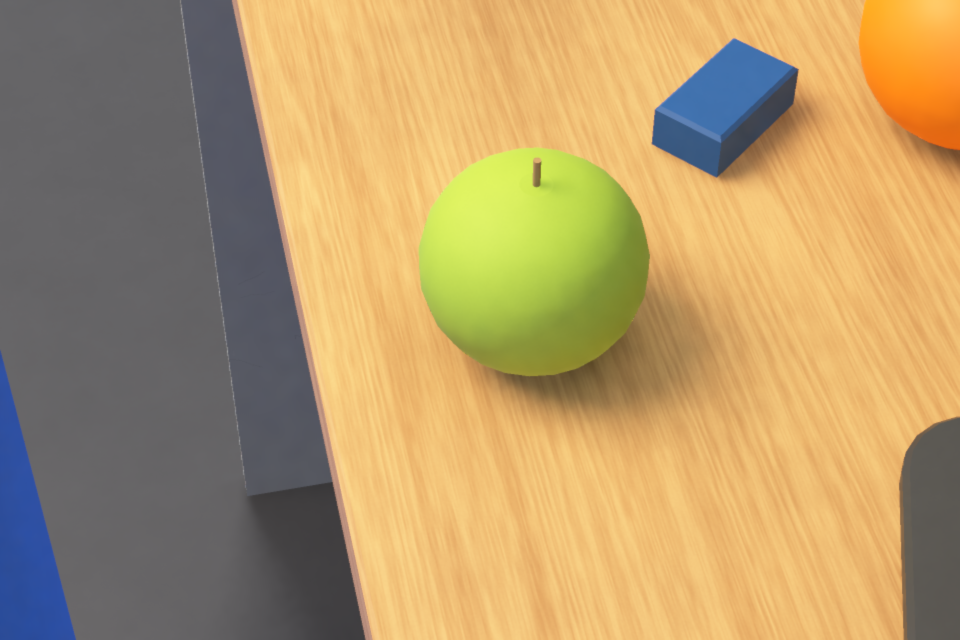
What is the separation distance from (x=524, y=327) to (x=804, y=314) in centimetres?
11.3

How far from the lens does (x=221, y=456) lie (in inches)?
66.84

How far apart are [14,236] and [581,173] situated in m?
1.342

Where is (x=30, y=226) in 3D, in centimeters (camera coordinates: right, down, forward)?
(-42.5, -8.8, 188.4)

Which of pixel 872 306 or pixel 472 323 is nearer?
pixel 472 323

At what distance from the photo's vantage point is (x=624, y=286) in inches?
24.15

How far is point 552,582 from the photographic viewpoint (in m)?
0.594

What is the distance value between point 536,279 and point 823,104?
19.0 centimetres

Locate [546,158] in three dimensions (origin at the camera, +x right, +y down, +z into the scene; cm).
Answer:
(2.1, -5.0, 62.2)

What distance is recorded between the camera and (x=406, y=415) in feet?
2.090

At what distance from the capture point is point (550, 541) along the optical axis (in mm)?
604

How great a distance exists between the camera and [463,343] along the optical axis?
0.624m

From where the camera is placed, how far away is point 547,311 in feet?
1.979

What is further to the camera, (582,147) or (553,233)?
(582,147)

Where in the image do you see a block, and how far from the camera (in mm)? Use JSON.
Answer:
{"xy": [724, 107], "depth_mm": 708}

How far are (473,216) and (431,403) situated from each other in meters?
0.068

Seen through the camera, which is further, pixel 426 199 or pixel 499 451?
pixel 426 199

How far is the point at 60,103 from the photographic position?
2002 millimetres
